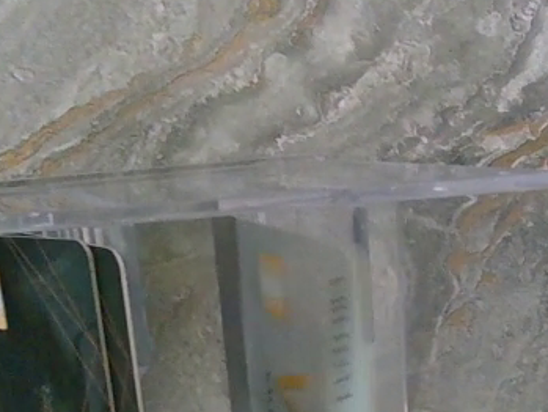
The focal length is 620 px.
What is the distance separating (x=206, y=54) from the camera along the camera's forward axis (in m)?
0.138

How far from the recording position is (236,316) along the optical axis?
0.143 meters

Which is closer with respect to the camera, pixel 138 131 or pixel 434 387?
pixel 138 131

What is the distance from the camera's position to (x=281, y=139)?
144 mm

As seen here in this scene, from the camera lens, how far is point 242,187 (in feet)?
0.439

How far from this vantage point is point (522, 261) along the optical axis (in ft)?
0.523

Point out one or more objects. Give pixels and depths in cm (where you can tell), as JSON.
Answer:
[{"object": "clear tray", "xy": [495, 257]}, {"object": "dark card", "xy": [24, 384], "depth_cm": 10.3}]

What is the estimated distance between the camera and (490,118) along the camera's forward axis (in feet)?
0.503

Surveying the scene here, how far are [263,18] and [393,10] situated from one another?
0.104 ft

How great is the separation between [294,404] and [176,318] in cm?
5.1

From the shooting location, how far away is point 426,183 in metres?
0.147

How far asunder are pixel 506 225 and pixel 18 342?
118 millimetres

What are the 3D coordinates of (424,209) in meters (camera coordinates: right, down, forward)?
(0.038, 0.001, 0.152)

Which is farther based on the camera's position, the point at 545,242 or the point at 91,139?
the point at 545,242

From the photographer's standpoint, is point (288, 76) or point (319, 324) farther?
point (288, 76)

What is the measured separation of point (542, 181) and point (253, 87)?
0.264 feet

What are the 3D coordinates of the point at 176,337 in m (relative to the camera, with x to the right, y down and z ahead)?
(-0.022, 0.030, 0.143)

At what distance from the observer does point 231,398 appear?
0.479 ft
